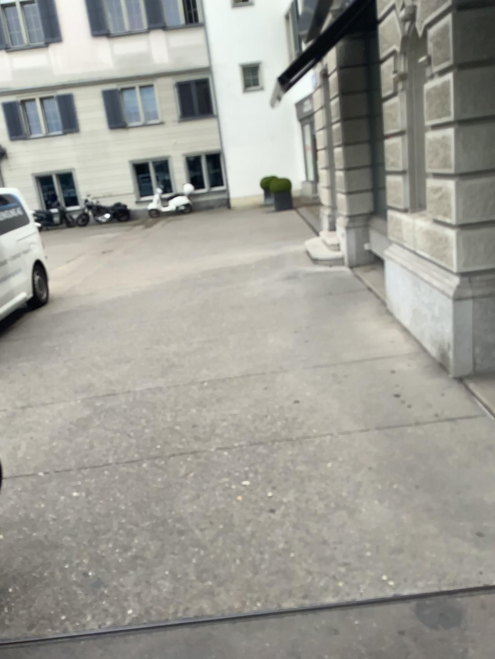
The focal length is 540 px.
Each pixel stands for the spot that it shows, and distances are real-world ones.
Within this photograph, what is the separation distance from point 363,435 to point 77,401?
95.7 inches

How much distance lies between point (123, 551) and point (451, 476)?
1659mm

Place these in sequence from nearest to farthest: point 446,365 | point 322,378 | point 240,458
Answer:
point 240,458 < point 446,365 < point 322,378

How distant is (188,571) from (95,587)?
0.41 m

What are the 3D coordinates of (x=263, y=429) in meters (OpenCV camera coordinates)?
(0.11, 0.70, 3.52)

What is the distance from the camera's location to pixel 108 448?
3.59 meters

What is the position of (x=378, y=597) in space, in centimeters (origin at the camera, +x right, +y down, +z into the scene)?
(51, 105, 206)

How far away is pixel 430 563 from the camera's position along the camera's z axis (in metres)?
2.19

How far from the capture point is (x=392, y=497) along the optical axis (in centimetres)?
265

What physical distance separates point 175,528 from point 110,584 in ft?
1.37

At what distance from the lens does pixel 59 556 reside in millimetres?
2594

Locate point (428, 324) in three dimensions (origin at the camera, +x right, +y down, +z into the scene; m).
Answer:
(1.43, 0.02, 4.25)

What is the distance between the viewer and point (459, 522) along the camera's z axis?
2396 mm

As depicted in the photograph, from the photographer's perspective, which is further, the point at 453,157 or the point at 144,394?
the point at 144,394

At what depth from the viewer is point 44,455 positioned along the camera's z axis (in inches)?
142

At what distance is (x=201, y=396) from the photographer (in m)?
4.20

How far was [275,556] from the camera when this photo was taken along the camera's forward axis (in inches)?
93.7

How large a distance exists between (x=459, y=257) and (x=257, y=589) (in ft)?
7.87

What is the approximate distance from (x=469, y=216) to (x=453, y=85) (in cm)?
81

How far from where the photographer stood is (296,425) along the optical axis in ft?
11.6

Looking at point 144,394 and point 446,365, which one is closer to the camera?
point 446,365

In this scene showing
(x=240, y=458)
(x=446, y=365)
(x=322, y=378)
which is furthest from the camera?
(x=322, y=378)
